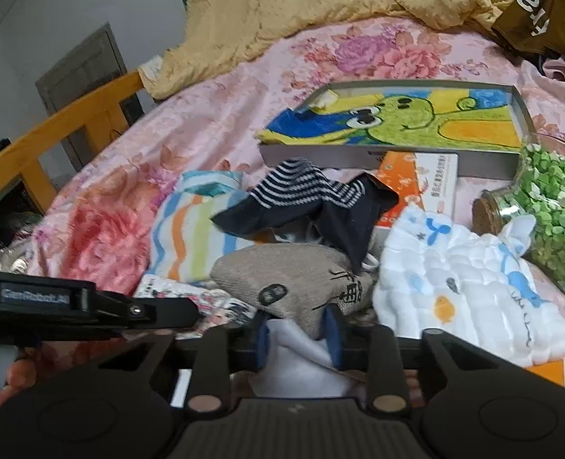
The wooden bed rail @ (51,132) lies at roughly 473 mm from the camera.
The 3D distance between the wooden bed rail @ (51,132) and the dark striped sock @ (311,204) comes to 564 mm.
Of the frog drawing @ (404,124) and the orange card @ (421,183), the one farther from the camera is the frog drawing.
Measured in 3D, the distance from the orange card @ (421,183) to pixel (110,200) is 322 mm.
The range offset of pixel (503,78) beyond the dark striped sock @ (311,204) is 218 mm.
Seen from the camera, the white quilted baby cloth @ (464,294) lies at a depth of 142 mm.
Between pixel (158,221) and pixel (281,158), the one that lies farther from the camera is pixel (281,158).
